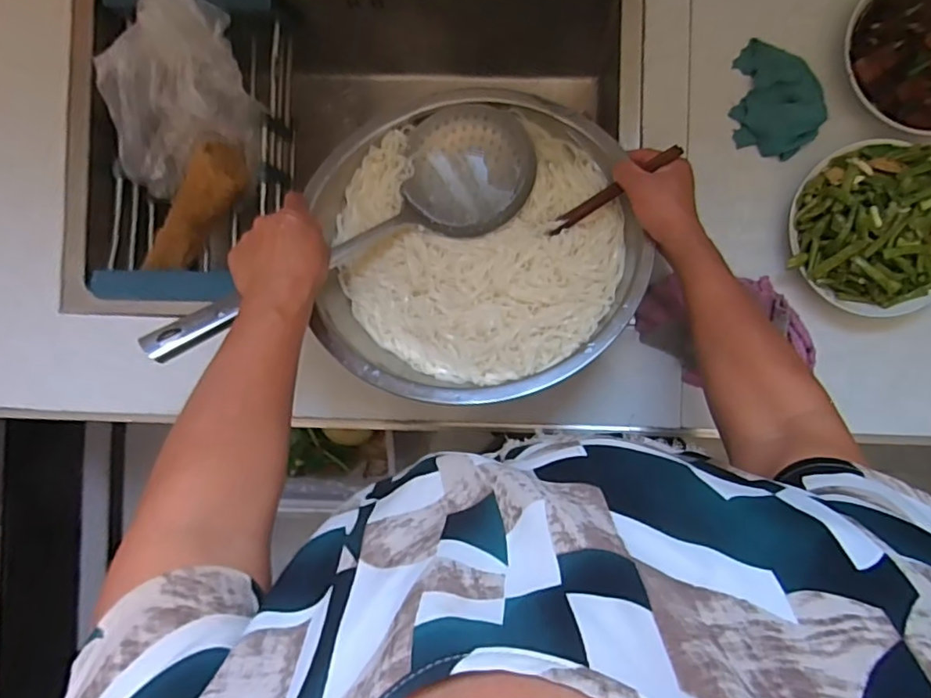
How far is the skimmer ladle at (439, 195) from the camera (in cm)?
55.8
